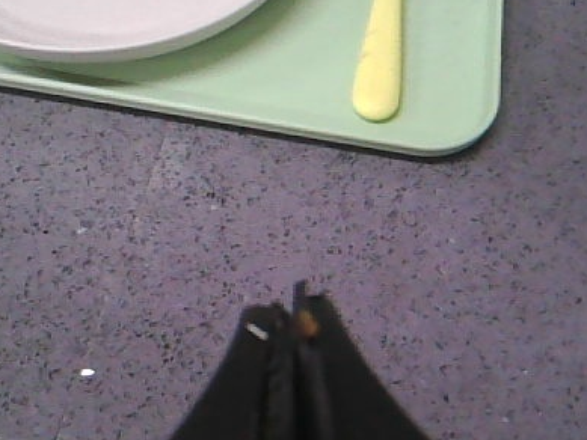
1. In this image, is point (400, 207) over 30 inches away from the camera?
no
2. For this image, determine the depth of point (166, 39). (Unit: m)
0.327 metres.
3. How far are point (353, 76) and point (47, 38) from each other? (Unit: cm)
My estimate is 14.9 centimetres.
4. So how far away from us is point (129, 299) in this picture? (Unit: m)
The camera is 0.294 metres from point (129, 299).
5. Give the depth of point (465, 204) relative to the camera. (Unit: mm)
321 millimetres.
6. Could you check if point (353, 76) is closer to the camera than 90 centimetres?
yes
